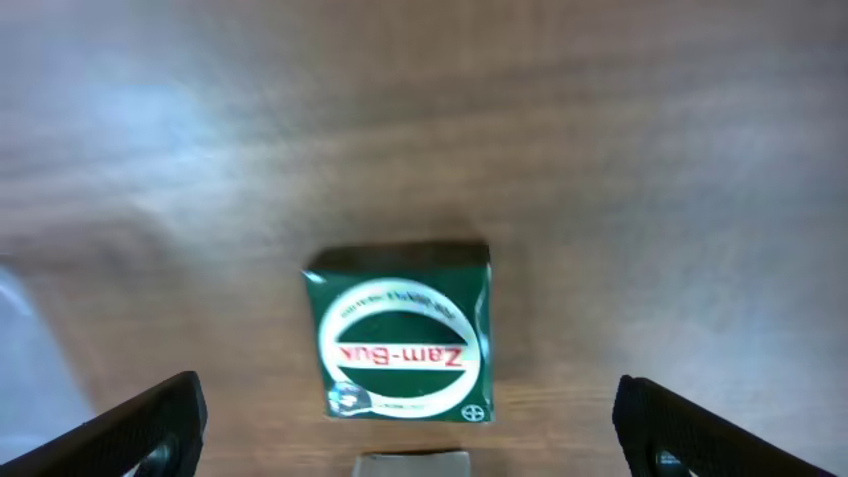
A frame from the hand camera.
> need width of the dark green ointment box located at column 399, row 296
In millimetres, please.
61 millimetres, roughly.
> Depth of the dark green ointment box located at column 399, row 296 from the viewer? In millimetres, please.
About 145 millimetres.
